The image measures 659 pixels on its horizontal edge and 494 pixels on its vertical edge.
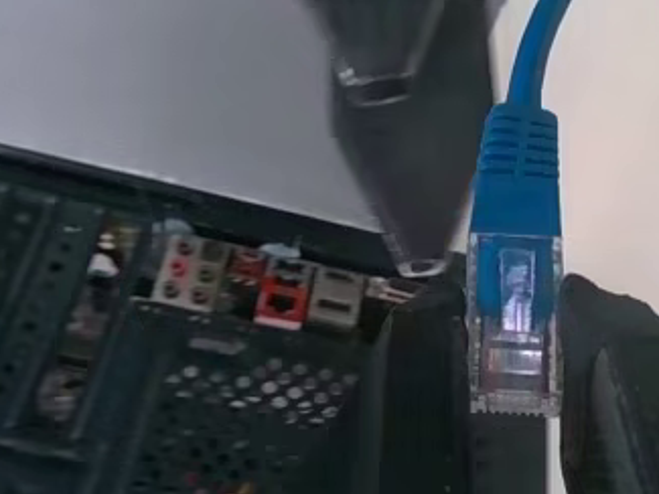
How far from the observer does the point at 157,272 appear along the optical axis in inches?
13.56

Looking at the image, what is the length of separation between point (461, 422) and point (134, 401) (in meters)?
0.262

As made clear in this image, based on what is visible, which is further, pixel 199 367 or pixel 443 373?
pixel 199 367

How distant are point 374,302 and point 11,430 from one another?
0.148m

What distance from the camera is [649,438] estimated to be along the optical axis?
65mm

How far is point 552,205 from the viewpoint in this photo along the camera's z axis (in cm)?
9.5

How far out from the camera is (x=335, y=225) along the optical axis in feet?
1.215

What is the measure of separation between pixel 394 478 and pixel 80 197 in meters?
0.315

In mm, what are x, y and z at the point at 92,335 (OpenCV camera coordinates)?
(-91, 34, 326)

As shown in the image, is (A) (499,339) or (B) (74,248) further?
(B) (74,248)

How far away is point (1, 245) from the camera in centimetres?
34.1

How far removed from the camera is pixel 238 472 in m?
0.306

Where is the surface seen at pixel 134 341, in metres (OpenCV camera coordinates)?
(-0.075, 0.037, 0.327)

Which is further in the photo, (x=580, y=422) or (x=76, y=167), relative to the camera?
(x=76, y=167)

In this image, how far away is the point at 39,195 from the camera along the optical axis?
35.6 centimetres

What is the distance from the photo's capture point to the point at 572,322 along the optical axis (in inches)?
3.24

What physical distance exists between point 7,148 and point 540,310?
0.321 meters

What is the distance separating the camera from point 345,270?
1.179ft

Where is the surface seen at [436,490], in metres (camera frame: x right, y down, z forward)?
(0.009, 0.020, 0.065)

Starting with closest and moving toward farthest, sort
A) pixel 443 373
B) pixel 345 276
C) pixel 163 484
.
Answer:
1. pixel 443 373
2. pixel 163 484
3. pixel 345 276

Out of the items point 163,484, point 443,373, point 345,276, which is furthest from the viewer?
point 345,276
